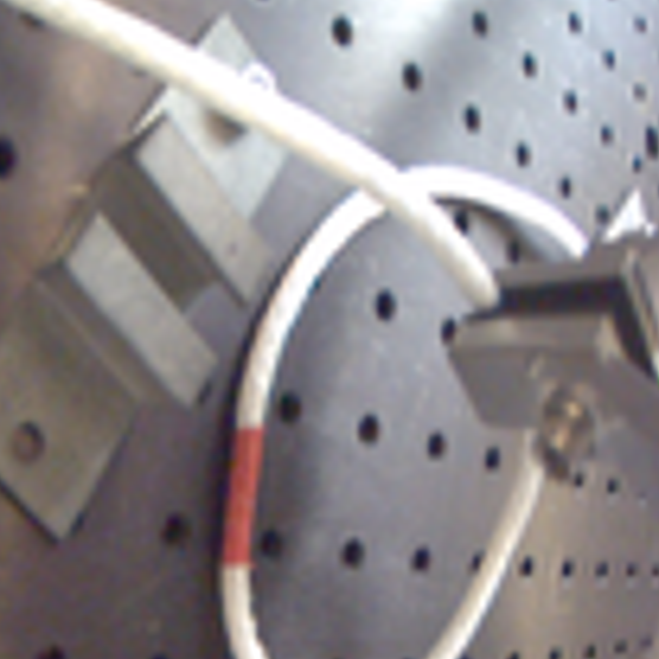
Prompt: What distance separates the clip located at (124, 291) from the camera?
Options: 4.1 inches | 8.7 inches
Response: 4.1 inches

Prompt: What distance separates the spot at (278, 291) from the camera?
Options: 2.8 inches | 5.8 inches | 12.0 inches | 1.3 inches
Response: 5.8 inches

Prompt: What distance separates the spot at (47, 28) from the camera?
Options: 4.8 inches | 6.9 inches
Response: 4.8 inches

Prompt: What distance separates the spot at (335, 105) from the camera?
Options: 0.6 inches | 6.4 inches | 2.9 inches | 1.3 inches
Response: 6.4 inches

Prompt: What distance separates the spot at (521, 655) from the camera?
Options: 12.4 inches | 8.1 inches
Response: 8.1 inches

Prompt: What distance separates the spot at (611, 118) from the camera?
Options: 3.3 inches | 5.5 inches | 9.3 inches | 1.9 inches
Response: 9.3 inches

